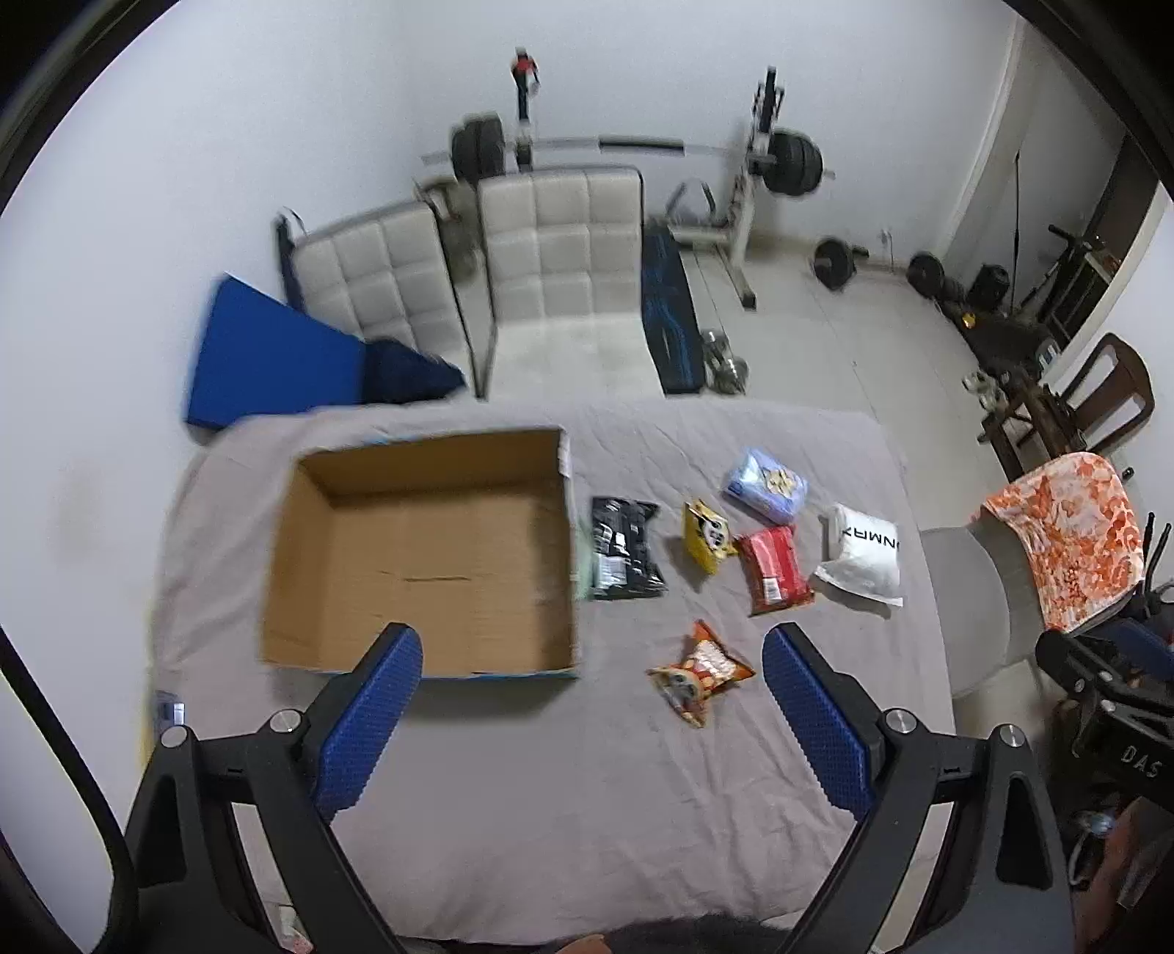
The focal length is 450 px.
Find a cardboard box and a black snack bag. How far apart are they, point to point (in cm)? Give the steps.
Cardboard box: pixel (446, 538), depth ≈ 50.3 cm
Black snack bag: pixel (625, 571), depth ≈ 48.5 cm
Gap in the image plane ≈ 20.9 cm
Depth gap = 50.3 - 48.5 = 1.8 cm
Total distance = sqrt(gap in the image plane^2 + depth gap^2) = sqrt(20.9^2 + 1.8^2) = 21.0 cm
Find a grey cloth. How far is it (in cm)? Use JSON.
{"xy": [527, 813], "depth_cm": 36.0}
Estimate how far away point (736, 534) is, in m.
0.510
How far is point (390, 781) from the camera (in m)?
0.367
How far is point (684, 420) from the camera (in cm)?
58.0
